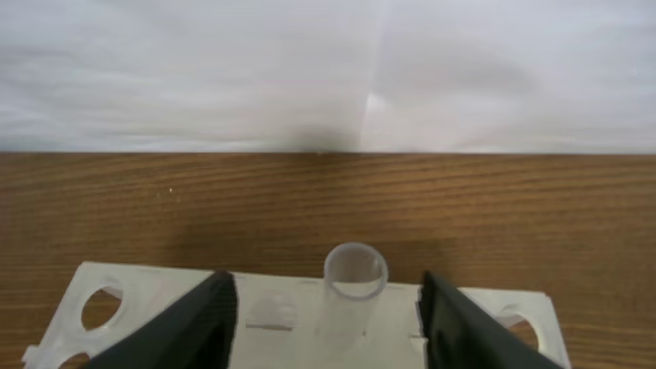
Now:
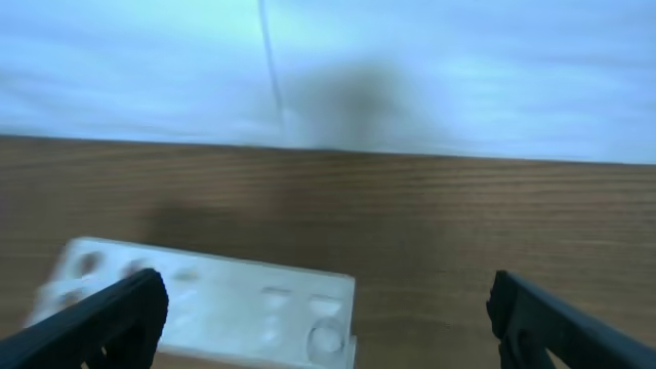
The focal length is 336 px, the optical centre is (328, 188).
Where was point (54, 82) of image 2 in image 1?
[70, 65]
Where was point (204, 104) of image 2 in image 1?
[268, 89]
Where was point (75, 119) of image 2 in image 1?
[90, 123]
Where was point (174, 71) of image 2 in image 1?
[239, 37]
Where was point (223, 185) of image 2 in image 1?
[287, 199]
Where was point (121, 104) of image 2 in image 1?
[155, 95]
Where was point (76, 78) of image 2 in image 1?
[100, 57]
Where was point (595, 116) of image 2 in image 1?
out of view
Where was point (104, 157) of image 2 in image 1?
[125, 172]
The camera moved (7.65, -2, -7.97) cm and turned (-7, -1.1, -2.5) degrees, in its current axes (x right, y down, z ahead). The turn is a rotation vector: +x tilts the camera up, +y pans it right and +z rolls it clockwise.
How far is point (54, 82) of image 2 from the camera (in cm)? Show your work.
In image 1: (70, 65)
Lens distortion: small
With the camera's turn undone = (70, 65) rotated by (7, 1.1, 2.5) degrees = (73, 7)
Parallax in y = 7 - 82 = -75 px
Pixels from centre = 7 - 188 = -181 px
Depth = (focal length * move down - pixels from centre * move ahead) / parallax = (336 * (-2) - (-181) * (-7.97)) / (-75) = (-672 - 1442.57) / (-75) = -2114.57 / (-75) = 28.2 cm
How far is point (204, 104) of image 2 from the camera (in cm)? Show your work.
In image 1: (268, 89)
Lens distortion: small
With the camera's turn undone = (268, 89) rotated by (7, 1.1, 2.5) degrees = (278, 40)
Parallax in x = 278 - 204 = 74 px
Pixels from centre = 278 - 328 = -50 px
Depth = (focal length * move right - pixels from centre * move ahead) / parallax = (336 * 7.65 - (-50) * (-7.97)) / 74 = (2570.4 - 398.5) / 74 = 2171.9 / 74 = 29.4 cm
